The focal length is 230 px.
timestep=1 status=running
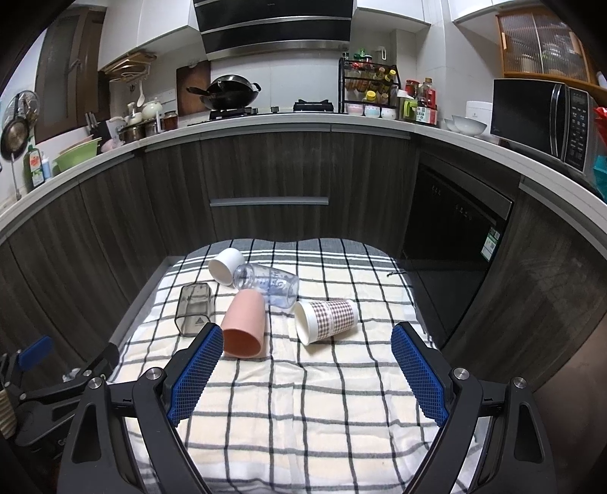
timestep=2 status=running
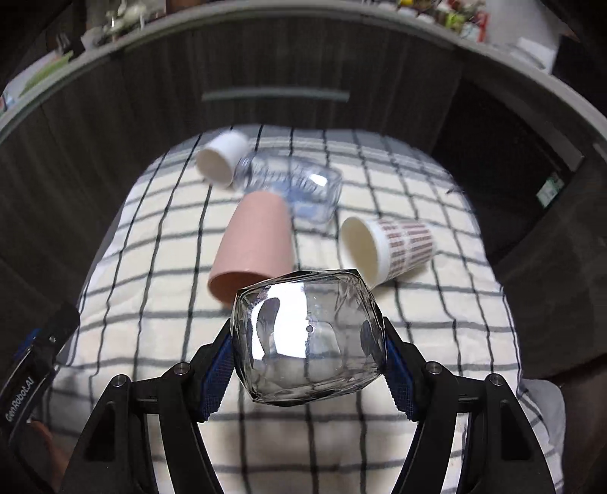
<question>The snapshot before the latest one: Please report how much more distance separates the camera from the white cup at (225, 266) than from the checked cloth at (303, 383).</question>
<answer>Close to 149 millimeters.</answer>
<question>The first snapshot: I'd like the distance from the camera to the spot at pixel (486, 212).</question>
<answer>About 483 millimeters.</answer>
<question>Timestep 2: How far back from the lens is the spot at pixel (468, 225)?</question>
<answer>Estimated at 310 millimeters.</answer>
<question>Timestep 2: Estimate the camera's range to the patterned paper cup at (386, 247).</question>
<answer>I'd estimate 194 millimeters.</answer>
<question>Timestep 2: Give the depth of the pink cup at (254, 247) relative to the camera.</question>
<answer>180 millimeters.</answer>
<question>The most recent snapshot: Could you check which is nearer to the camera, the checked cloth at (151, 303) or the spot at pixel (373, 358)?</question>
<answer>Looks like the spot at pixel (373, 358).</answer>
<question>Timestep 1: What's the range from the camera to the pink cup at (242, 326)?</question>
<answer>Somewhere near 323 millimeters.</answer>
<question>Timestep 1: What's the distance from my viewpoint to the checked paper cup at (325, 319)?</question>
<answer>Somewhere near 354 millimeters.</answer>
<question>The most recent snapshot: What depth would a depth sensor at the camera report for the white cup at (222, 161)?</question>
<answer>Around 272 millimeters.</answer>
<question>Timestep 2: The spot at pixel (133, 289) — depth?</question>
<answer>219 millimeters, roughly.</answer>
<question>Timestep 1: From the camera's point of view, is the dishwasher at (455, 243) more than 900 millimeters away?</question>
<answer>No.</answer>
